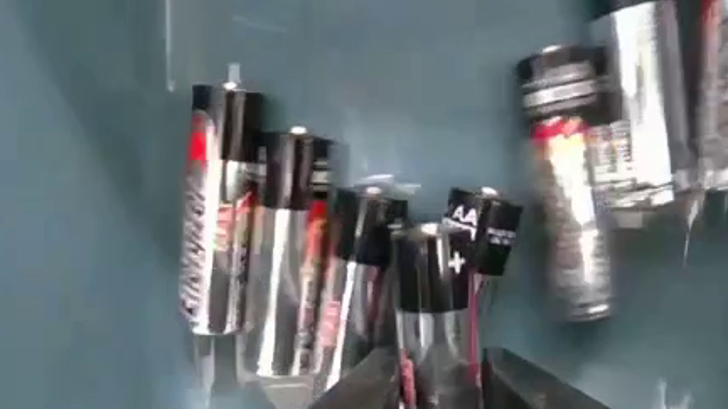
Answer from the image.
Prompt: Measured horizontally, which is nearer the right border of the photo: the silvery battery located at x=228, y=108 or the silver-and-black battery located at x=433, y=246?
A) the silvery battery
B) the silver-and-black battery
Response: B)

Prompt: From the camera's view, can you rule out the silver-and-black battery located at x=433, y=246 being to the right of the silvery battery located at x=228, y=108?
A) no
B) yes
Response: A)

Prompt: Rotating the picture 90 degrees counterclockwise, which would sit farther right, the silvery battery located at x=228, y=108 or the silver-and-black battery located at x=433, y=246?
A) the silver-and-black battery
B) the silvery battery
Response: A)

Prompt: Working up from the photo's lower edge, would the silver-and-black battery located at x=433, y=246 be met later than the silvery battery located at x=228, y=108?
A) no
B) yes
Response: A)

